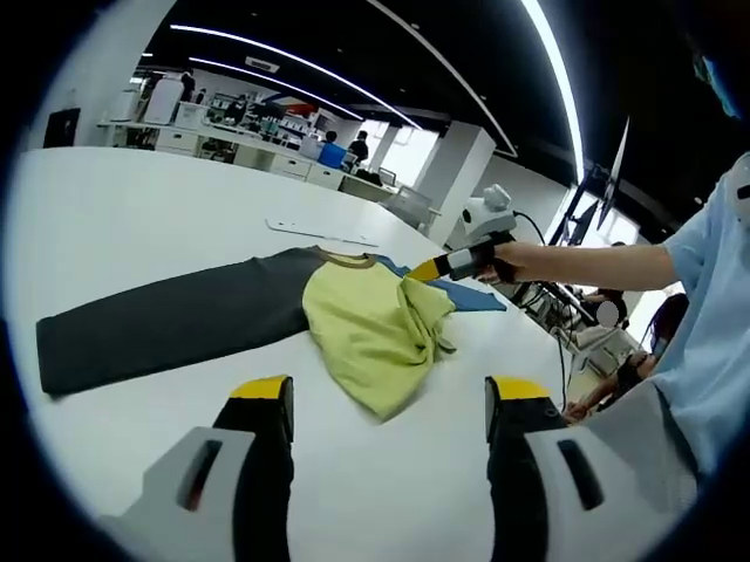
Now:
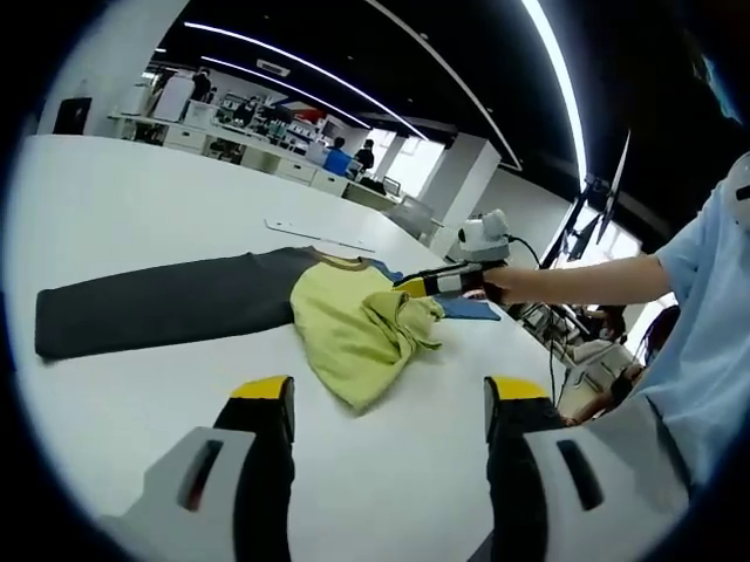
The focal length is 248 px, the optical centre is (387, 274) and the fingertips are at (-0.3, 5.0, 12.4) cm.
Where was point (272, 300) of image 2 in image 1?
[283, 307]
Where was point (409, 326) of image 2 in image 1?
[423, 322]
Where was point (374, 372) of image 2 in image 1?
[396, 377]
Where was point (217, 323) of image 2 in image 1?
[228, 338]
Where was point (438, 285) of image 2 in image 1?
[449, 261]
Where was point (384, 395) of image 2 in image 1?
[408, 400]
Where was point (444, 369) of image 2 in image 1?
[459, 365]
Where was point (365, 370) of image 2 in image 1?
[386, 375]
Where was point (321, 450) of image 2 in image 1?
[339, 454]
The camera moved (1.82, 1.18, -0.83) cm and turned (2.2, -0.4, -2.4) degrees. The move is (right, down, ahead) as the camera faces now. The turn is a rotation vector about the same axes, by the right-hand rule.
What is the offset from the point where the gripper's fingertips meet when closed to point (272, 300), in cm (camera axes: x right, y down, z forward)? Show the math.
Match in image 1: (283, 307)
Lens distortion: small
Without the rotation = (283, 307) rotated by (-2.2, 0.4, 2.4) degrees = (283, 312)
Shift in y = 312 - 300 = 12 px
Pixels from centre = 312 - 274 = 38 px
Depth = (focal length · move down - pixels from centre · move ahead) / shift = (248 · 1.18 - 38 · (-0.83)) / 12 = (292.64 - (-31.54)) / 12 = 324.18 / 12 = 27.0 cm
Right of the camera ≈ -13.6 cm
Down from the camera ≈ 3.1 cm
Offset = (right, down, depth) - fingertips = (-13.6, 3.1, 27.0) - (-0.3, 5.0, 12.4) = (-13.3, -1.9, 14.6) cm
Would the fingertips close on that exact spot? no
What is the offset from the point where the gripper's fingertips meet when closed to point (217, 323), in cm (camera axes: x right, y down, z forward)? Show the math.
Match in image 1: (228, 338)
Lens distortion: significant, but it mostly cancels in the depth
Without the rotation = (228, 338) rotated by (-2.2, 0.4, 2.4) degrees = (226, 341)
Shift in y = 341 - 323 = 18 px
Pixels from centre = 341 - 274 = 67 px
Depth = (focal length · move down - pixels from centre · move ahead) / shift = (248 · 1.18 - 67 · (-0.83)) / 18 = (292.64 - (-55.61)) / 18 = 348.25 / 18 = 19.3 cm
Right of the camera ≈ -16.3 cm
Down from the camera ≈ 4.8 cm
Offset = (right, down, depth) - fingertips = (-16.3, 4.8, 19.3) - (-0.3, 5.0, 12.4) = (-16.0, -0.2, 6.9) cm
Would the fingertips close on that exact spot? no
